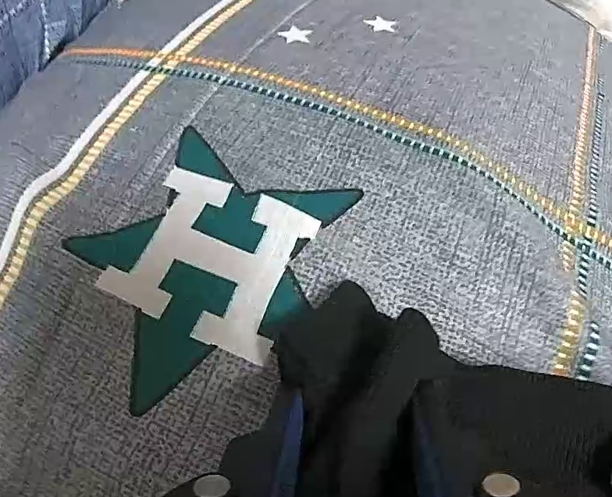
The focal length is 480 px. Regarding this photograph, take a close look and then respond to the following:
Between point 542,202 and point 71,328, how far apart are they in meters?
0.18

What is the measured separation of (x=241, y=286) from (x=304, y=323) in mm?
25

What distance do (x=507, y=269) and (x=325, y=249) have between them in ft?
0.22

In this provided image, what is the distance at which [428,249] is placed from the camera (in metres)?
0.17

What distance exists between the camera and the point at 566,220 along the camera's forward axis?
179 mm

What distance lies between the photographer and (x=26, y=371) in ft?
0.44

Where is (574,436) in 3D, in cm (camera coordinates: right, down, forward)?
(8.4, 6.0, 12.7)

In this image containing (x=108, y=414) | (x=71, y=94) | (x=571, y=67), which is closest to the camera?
(x=108, y=414)

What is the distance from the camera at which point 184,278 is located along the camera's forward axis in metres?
0.15

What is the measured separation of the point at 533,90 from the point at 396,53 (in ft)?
0.24

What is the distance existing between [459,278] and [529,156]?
3.02 inches

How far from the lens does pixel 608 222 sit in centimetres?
18.3

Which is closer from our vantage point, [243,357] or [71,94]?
[243,357]

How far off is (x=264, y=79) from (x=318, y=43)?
0.129 feet

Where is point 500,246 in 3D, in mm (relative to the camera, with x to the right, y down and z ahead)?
(72, -1, 169)

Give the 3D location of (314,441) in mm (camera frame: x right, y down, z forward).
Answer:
(1, 51, 120)

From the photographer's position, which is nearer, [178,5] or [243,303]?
[243,303]

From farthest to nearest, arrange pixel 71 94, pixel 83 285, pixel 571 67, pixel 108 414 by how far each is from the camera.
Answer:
pixel 571 67 → pixel 71 94 → pixel 83 285 → pixel 108 414

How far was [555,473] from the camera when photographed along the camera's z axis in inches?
4.80

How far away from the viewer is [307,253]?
0.534 feet

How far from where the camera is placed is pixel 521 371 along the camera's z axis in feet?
0.45

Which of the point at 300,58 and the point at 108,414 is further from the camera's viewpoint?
the point at 300,58

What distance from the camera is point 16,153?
188 mm
